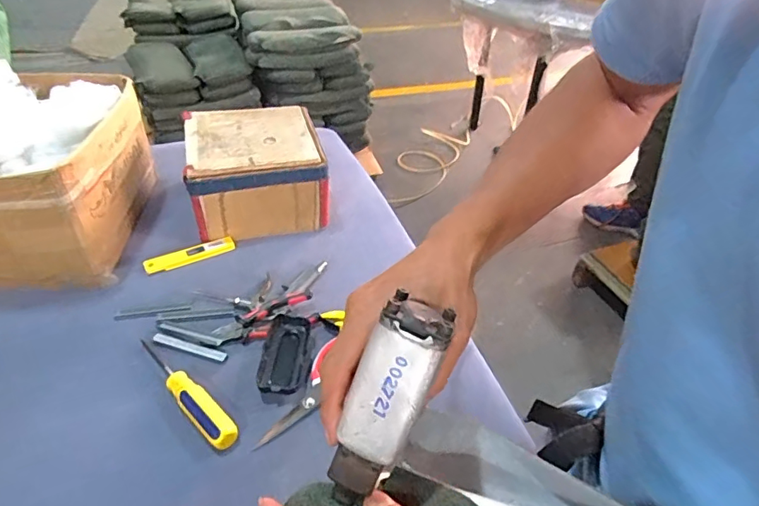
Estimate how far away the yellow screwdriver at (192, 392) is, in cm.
58.7
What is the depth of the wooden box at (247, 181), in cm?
86.1
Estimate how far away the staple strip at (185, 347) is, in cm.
64.1
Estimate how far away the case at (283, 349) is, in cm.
62.8
